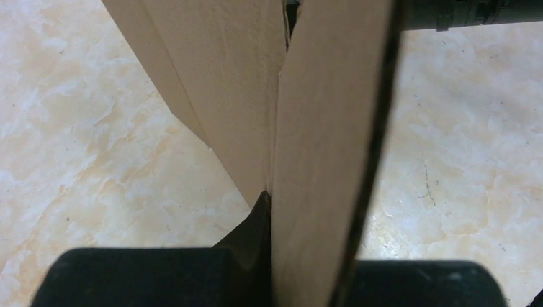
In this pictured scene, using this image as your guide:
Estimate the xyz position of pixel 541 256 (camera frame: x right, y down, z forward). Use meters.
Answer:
(0.188, 0.072, 0.210)

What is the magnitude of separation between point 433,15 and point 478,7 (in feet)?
0.068

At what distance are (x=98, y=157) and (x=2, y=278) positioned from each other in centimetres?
10.3

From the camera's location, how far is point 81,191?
24.0cm

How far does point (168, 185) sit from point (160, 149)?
0.033 m

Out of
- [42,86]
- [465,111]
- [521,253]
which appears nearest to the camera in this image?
[521,253]

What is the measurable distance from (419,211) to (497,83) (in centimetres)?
14.3

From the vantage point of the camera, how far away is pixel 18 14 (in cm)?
31.6

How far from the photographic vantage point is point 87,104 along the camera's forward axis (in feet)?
0.889

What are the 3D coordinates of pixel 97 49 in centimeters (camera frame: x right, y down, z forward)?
(-16.4, -9.9, 29.5)

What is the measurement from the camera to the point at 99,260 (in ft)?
0.107

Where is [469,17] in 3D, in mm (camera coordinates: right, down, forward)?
(104, -71, 160)

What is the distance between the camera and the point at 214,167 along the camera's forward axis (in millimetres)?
244

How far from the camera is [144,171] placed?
24.5cm

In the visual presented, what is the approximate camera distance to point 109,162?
0.249 metres

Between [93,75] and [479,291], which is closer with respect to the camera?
[479,291]

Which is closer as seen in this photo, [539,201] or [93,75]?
[539,201]

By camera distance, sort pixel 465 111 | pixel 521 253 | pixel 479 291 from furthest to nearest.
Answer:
1. pixel 465 111
2. pixel 521 253
3. pixel 479 291

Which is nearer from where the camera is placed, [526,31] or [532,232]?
[532,232]

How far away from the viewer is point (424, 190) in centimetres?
23.2

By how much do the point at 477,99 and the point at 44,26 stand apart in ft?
1.350

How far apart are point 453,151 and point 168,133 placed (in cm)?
23.0

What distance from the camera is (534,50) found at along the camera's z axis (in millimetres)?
279
